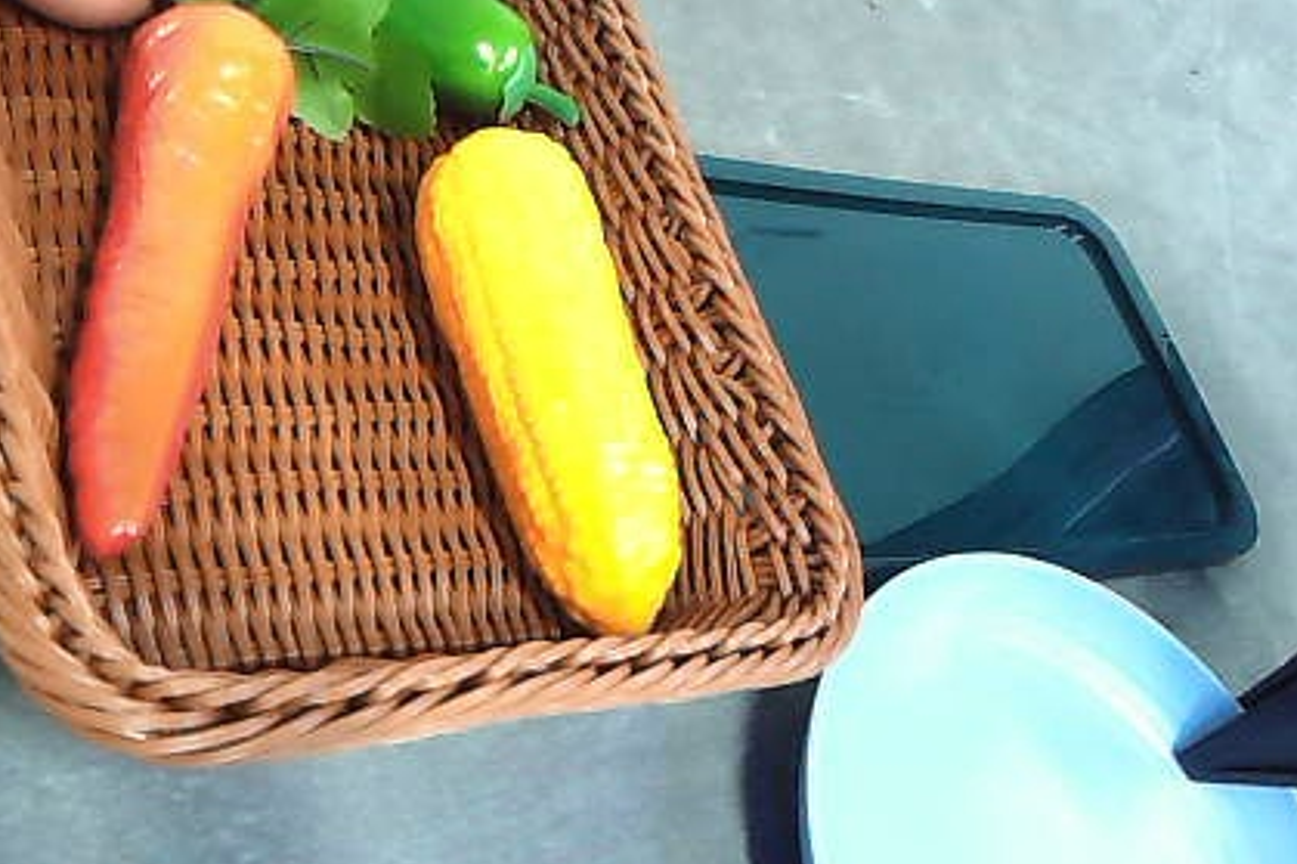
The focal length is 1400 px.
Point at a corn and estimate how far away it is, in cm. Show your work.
Position in the image: (552, 379)
Opposite edges: (474, 412), (641, 356)
Size in pixels = sqrt((641 - 474)^2 + (412 - 356)^2) = 176 px
Real size: about 4.3 cm
Depth = focal length * real size / size in pixels = 1400 * 4.3 / 176 = 34.2 cm
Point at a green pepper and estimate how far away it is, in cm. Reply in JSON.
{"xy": [468, 41], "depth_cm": 37.8}
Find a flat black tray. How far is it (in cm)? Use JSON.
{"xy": [970, 339], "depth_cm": 51.4}
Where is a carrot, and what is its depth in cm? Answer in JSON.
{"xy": [168, 218], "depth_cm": 31.4}
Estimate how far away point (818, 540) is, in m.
0.340
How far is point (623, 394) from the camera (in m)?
0.338
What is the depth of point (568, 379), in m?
0.333
